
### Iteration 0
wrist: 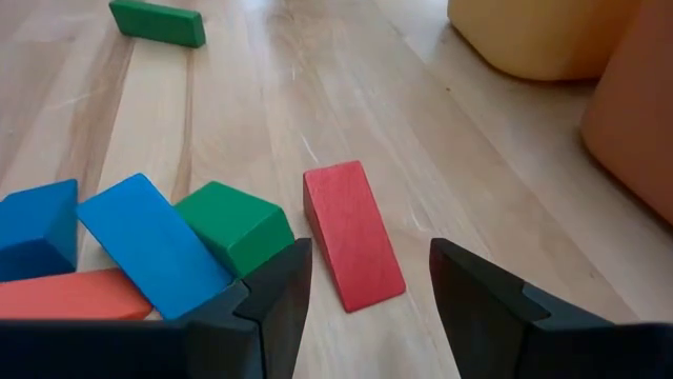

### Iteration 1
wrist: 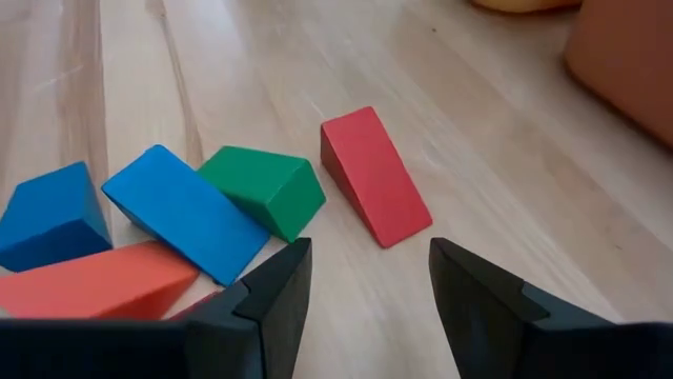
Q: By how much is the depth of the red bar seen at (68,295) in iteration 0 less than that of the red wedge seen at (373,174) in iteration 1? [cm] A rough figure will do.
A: 4 cm
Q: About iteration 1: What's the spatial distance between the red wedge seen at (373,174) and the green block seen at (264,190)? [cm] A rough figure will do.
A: 5 cm
